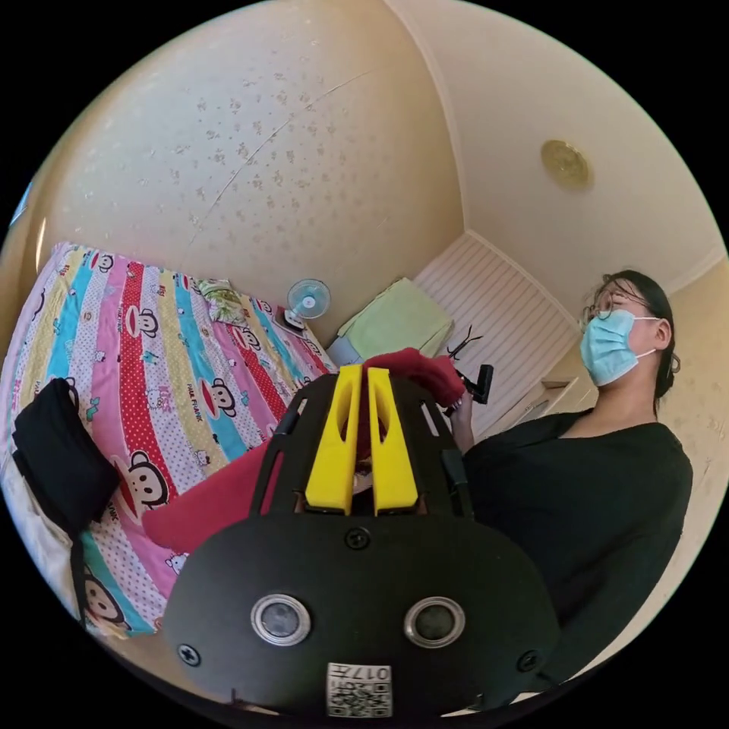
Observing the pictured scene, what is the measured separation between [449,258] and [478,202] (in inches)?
36.07

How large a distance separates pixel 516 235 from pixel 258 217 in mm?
2537

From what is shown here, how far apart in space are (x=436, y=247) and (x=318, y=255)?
1.732m

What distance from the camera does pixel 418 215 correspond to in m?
1.879

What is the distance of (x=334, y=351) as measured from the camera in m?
2.670

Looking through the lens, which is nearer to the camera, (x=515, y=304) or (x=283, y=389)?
(x=283, y=389)

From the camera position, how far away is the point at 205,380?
0.747 meters

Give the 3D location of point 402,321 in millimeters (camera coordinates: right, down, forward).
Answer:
(415, -608, 2481)

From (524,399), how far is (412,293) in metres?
1.886

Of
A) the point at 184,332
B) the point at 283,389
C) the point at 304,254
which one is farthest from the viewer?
the point at 304,254

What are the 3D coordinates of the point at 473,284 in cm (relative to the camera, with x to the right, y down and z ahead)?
(138.7, -116.0, 247.2)

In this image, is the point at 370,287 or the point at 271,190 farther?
the point at 370,287

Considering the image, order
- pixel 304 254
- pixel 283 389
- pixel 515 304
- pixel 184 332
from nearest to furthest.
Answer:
pixel 184 332, pixel 283 389, pixel 304 254, pixel 515 304

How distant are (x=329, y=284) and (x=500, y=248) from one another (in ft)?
7.459

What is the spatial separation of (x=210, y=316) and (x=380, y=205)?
163.6 cm

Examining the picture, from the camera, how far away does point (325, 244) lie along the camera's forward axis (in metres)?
1.599

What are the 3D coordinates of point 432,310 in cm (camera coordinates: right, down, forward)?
(76.5, -74.0, 240.5)

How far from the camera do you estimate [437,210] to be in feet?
6.411

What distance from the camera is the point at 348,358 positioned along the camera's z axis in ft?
8.521

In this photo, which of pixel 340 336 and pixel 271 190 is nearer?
pixel 271 190

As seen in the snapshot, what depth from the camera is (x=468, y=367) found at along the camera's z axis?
244.2 cm

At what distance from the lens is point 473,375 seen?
7.722 ft

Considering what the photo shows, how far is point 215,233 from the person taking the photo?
0.967 metres
